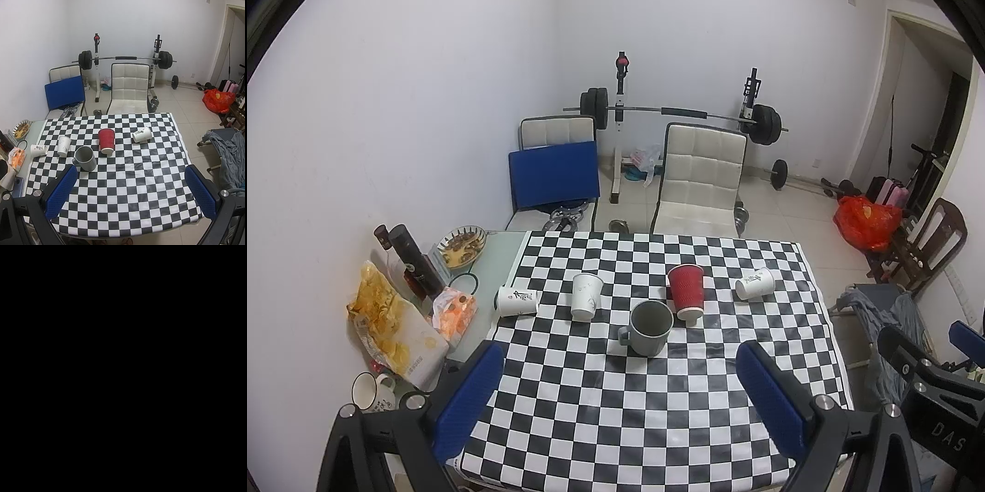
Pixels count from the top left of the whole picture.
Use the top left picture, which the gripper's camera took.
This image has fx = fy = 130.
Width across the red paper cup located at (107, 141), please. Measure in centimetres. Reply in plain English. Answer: The span of the red paper cup located at (107, 141) from edge to edge is 7.8 centimetres.
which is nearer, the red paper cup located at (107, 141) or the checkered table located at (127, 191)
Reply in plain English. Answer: Out of the red paper cup located at (107, 141) and the checkered table located at (127, 191), closest to the camera is the checkered table.
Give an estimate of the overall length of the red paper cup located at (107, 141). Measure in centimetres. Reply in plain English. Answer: The maximum extent of the red paper cup located at (107, 141) is roughly 13.0 centimetres.
